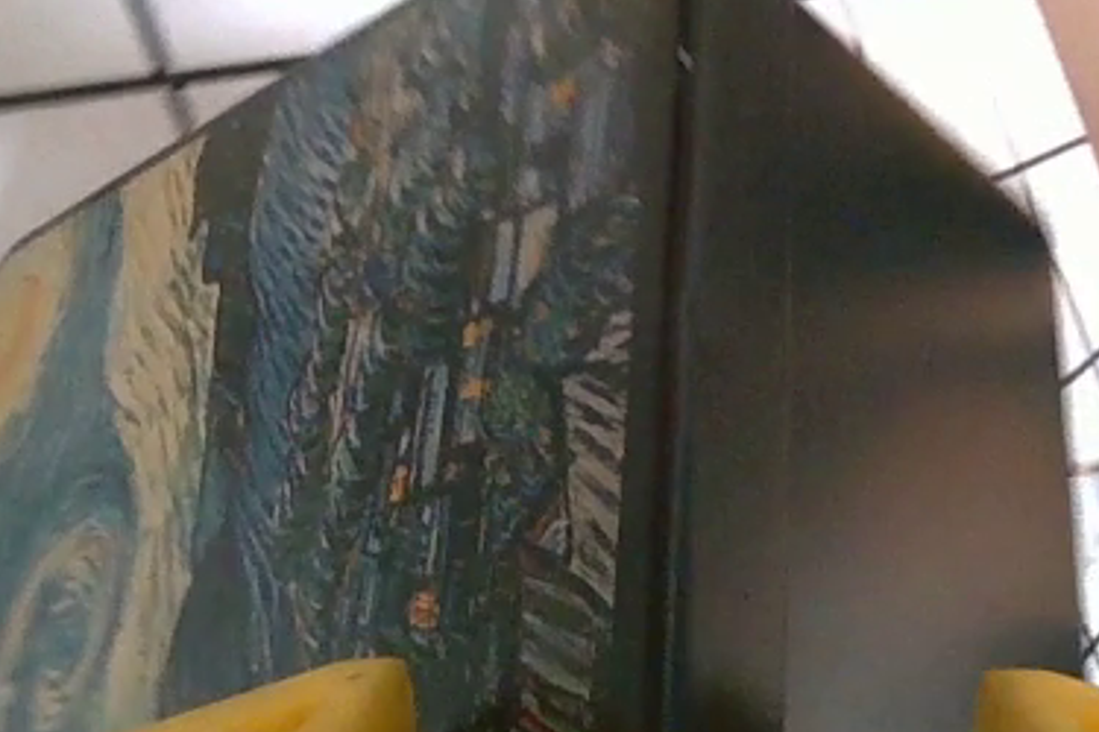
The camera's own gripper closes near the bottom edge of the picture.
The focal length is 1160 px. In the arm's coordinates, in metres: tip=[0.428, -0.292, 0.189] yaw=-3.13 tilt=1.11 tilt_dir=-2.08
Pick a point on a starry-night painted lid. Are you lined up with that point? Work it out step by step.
Starry-night painted lid: at (335, 352)
Spot straight below the gripper: (697, 724)
Offset right in the picture ~ -0.015 m
Offset up in the picture ~ 0.040 m
Picture right, in the arm's axes = (cos(yaw), sin(yaw)) = (cos(-3.13), sin(-3.13)) = (-1.000, -0.012)
Picture up, in the arm's axes = (-sin(yaw), cos(yaw)) = (0.012, -1.000)
Move = offset right * picture right + offset up * picture up = -0.015 * (-1.000, -0.012) + 0.040 * (0.012, -1.000) = (0.015, -0.040) m
New position = tip + move = (0.428, -0.292) + (0.015, -0.040) = (0.443, -0.332) m
Distance to move = sqrt(0.015**2 + (-0.040)**2) = 0.043 m
Lined up (within 0.02 m)? 0.043 >= 0.02, so no
